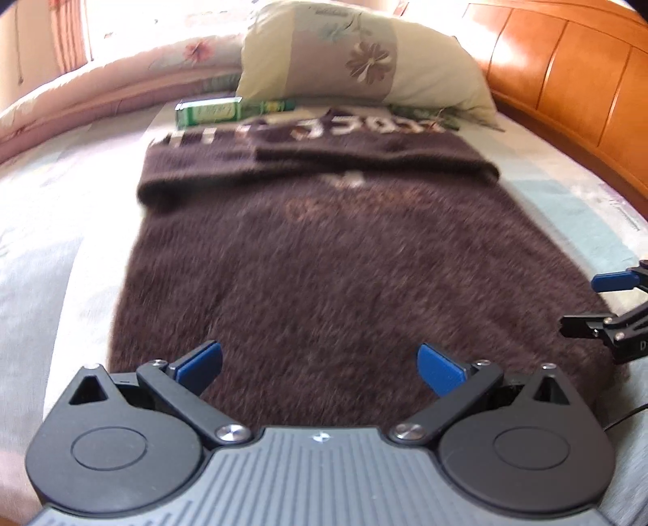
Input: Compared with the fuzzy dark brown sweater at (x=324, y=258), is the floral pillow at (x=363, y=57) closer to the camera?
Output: No.
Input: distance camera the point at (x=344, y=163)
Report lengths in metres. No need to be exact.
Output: ~0.34 metres.
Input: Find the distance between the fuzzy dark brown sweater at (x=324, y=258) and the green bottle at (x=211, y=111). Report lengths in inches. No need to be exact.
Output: ~17 inches.
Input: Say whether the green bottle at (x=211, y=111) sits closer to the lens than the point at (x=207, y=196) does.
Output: No.
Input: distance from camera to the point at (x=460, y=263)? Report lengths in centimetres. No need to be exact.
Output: ~24 centimetres.
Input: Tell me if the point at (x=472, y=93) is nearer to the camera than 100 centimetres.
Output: Yes.
